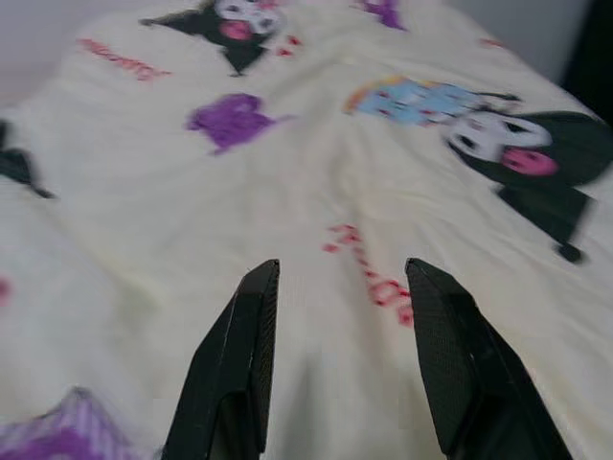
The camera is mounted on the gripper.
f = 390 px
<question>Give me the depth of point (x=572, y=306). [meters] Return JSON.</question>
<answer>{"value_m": 0.208}</answer>
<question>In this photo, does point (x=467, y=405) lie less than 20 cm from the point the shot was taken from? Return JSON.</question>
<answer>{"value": true}</answer>
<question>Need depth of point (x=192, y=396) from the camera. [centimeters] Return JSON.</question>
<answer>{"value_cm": 6.6}</answer>
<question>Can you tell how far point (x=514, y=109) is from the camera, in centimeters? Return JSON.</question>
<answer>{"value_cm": 38.8}</answer>
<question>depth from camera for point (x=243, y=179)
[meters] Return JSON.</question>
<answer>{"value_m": 0.315}</answer>
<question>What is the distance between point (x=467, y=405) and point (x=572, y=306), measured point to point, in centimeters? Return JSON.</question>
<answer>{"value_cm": 17.7}</answer>
